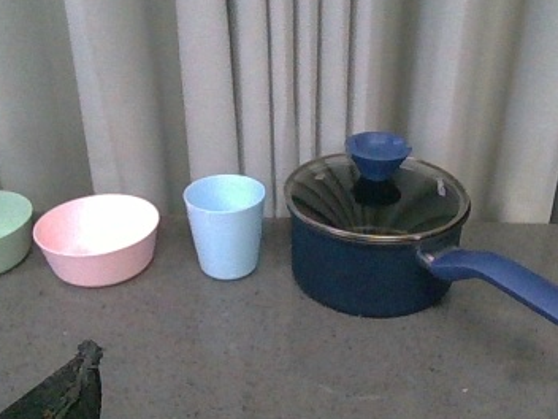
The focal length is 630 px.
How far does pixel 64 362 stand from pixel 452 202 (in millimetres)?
362

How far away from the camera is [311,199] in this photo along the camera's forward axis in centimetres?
58.9

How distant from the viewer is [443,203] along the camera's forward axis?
1.870ft

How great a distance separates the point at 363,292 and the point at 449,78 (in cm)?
24.8

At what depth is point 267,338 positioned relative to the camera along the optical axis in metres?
0.537

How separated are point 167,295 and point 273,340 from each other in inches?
4.70

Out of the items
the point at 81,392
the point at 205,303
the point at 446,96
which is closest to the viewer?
the point at 81,392

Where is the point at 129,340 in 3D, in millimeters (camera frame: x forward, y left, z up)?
(537, 127, -111)

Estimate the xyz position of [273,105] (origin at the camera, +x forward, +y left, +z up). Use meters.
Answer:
(0.662, 0.005, 0.108)

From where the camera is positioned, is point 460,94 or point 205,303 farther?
point 460,94

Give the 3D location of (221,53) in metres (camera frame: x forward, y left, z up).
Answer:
(0.619, 0.055, 0.151)

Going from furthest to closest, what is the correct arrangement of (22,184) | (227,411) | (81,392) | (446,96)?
(22,184) → (446,96) → (227,411) → (81,392)

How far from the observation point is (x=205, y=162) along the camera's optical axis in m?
0.684

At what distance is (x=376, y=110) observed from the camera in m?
0.674

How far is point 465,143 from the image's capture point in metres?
0.702

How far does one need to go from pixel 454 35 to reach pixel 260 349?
35.6 cm

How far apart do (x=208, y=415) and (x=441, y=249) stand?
236mm

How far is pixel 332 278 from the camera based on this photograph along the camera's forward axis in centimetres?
55.6

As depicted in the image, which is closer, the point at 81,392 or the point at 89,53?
the point at 81,392

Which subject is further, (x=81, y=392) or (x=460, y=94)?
(x=460, y=94)

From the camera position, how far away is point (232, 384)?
1.603ft

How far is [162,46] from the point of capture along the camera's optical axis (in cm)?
64.4

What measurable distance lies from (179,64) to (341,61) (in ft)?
0.531
